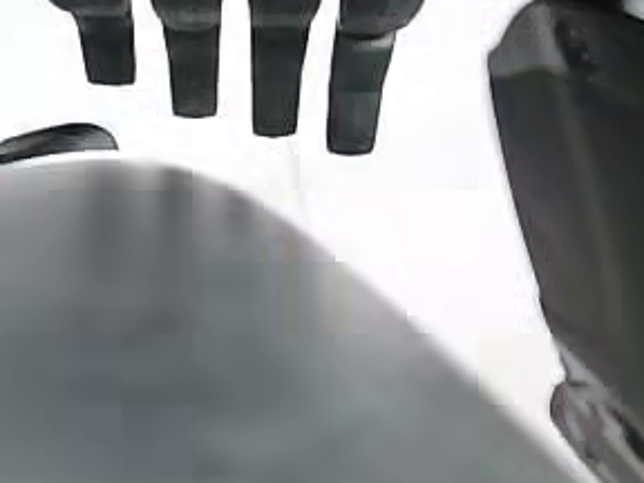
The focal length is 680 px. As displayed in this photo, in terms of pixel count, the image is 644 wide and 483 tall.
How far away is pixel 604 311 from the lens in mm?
93

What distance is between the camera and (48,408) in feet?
0.368

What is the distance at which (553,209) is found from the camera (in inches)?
3.51

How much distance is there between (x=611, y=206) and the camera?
0.084 metres

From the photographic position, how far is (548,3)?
0.243 feet

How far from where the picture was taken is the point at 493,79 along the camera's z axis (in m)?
0.084

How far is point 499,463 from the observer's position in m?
0.120

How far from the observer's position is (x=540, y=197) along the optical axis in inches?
3.54

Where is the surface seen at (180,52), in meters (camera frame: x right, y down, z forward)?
(-0.029, -0.039, 0.135)

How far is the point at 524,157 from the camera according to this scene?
0.088 m

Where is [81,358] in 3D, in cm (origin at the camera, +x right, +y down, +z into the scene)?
(-4.6, 2.3, 12.8)

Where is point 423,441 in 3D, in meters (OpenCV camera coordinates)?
(0.023, 0.045, 0.166)
